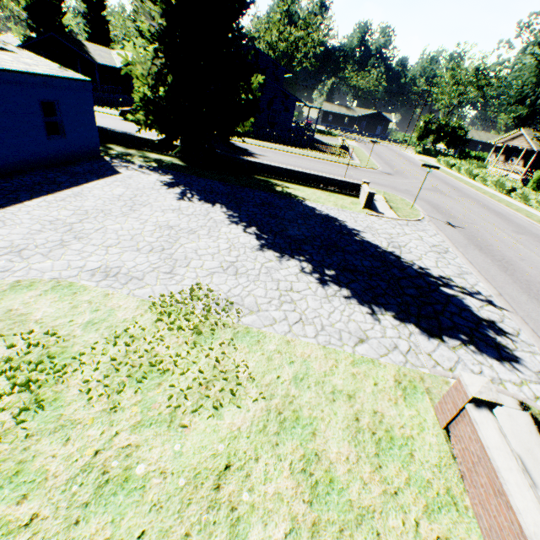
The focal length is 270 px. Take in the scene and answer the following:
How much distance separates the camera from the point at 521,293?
9.23 meters

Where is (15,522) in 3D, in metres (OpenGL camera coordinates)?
(-2.63, -2.61, -2.79)

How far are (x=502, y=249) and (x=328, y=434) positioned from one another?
45.4 feet

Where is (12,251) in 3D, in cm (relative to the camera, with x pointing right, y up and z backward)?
(-622, 44, -652)

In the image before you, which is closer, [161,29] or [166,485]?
[166,485]

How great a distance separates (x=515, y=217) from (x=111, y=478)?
26.4m

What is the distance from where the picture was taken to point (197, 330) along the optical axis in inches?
213

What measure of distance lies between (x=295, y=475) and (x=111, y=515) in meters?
2.16

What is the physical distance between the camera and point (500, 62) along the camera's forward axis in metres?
25.1

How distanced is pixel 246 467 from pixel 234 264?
5.05 m

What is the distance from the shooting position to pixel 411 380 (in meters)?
5.25

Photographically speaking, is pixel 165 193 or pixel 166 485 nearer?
pixel 166 485

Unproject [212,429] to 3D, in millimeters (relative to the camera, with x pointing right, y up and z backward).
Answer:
(-829, -2294, -3873)

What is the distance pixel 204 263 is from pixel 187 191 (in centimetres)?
627

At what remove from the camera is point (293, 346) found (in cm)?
547

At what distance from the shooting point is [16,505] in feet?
9.50

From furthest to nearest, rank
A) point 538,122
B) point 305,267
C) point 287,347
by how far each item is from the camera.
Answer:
point 538,122, point 305,267, point 287,347

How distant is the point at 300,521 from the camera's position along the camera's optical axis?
10.4ft

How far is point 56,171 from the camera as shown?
11625 millimetres

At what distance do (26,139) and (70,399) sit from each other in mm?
12375

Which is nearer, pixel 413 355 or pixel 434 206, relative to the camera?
pixel 413 355

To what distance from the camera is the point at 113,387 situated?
4.10 meters

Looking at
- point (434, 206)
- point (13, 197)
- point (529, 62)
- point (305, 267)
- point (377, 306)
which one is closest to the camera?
point (377, 306)
